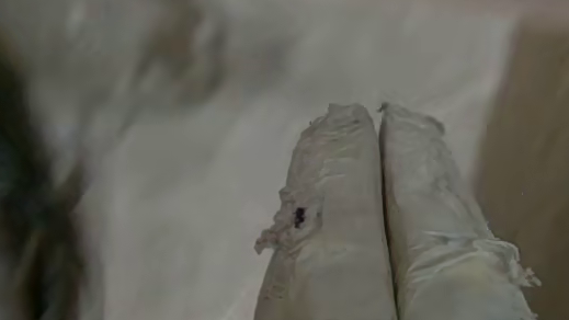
Input: Which is more close to camera, pixel <538, 113> or pixel <162, 259>?
Output: pixel <538, 113>
Input: How much distance separates the camera from pixel <201, 111>? Report lengths in inches. Digits only.
Output: 30.7
Input: What's the range from the camera to pixel <182, 179>? Report lengths in inches. Digits only.
Output: 32.1
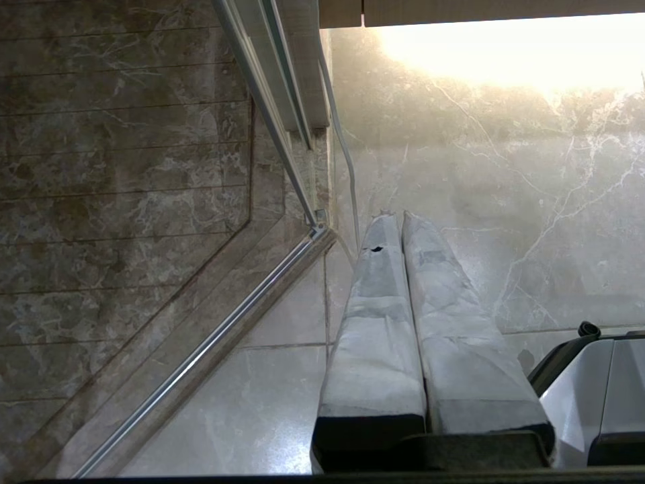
Input: Which is more close to camera, pixel <70, 83> or pixel <275, 439>?
Output: pixel <275, 439>
Input: How much distance separates the camera from pixel <506, 99>? Report lengths in inches. Digits only.
Output: 28.4
Input: What's the range from the camera to pixel <117, 406>? Report lengths in inches. Digits only.
Output: 24.7
